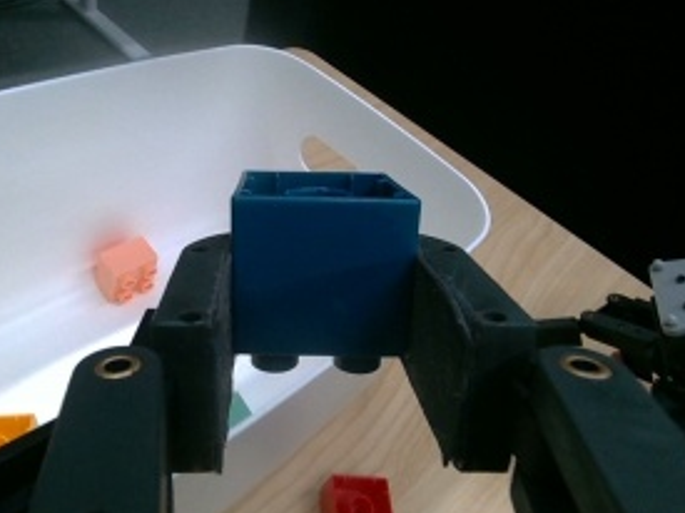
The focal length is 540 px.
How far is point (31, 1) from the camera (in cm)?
193.7
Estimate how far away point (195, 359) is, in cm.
7.4
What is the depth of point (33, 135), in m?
0.259
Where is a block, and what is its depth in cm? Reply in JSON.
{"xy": [125, 262], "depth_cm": 33.0}
